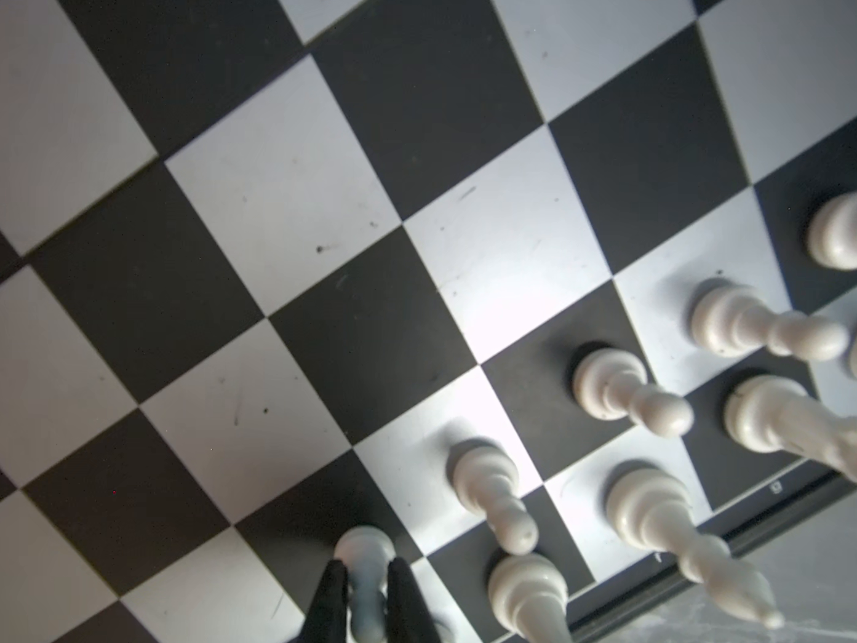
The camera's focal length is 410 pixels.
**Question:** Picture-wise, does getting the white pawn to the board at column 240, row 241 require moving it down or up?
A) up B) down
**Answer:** A

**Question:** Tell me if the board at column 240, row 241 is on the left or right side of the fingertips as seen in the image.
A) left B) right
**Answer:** A

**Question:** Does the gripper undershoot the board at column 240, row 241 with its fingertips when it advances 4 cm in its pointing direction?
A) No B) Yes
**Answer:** A

